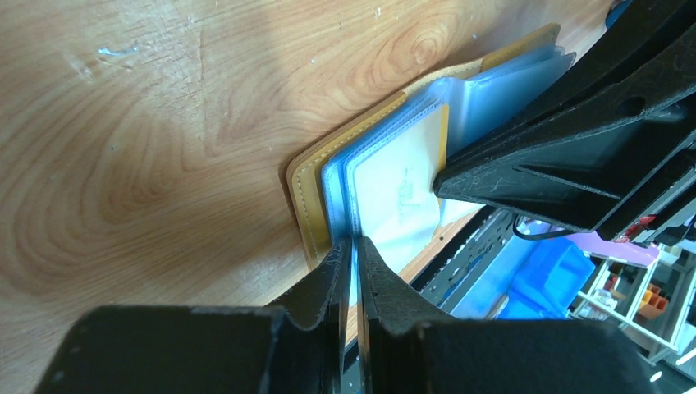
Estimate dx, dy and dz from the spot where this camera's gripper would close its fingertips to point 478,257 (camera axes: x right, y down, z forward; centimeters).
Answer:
(13.3, 4.3, 22.6)

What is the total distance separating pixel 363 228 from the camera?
0.466ft

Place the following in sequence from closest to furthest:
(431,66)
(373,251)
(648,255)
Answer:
(373,251) < (431,66) < (648,255)

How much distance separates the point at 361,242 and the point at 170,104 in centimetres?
7.8

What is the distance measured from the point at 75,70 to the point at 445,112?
120 mm

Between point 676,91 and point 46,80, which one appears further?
point 676,91

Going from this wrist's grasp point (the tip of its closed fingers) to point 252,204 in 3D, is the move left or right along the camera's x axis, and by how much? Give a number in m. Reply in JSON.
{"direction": "left", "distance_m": 0.030}

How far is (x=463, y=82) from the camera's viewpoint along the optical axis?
14.0cm

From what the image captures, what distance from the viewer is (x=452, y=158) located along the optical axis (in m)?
0.168

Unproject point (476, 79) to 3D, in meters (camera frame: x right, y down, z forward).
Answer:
(0.049, -0.049, 0.142)

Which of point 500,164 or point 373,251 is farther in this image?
point 500,164

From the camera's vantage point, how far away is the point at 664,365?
3906 mm

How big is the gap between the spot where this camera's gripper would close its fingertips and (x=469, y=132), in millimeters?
74

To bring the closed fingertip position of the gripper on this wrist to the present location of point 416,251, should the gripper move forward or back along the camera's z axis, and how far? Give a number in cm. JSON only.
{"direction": "forward", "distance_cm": 4.4}

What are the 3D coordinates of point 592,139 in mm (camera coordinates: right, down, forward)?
(100, -26, 148)

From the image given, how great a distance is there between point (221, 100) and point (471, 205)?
6.33 inches

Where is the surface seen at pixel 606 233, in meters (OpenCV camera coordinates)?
(0.120, 0.016, 0.168)

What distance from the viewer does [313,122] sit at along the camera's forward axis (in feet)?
0.365

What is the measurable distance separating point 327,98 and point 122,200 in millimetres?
63

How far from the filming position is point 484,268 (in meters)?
0.417

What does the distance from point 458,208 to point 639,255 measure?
0.741m

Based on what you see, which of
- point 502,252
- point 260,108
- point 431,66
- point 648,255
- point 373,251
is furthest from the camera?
point 648,255

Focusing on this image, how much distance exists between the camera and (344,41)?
0.344 ft

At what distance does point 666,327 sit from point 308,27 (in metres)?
5.388

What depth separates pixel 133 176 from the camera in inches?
3.10

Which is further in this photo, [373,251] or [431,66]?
[431,66]

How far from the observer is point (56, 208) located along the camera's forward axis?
0.231 feet
